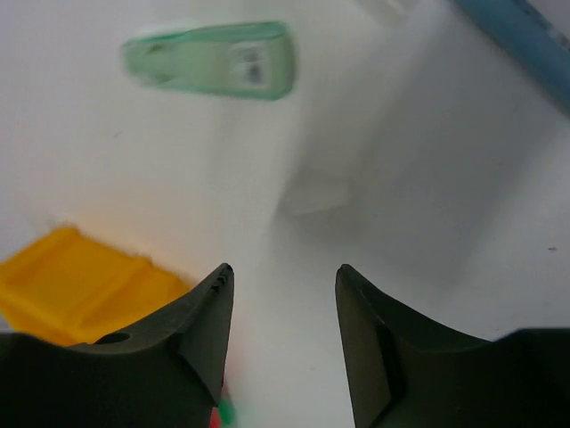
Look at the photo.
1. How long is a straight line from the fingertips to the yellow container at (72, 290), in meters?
0.206
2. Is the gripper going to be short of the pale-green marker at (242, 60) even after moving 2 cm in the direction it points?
Yes
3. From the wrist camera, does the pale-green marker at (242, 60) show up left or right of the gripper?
left
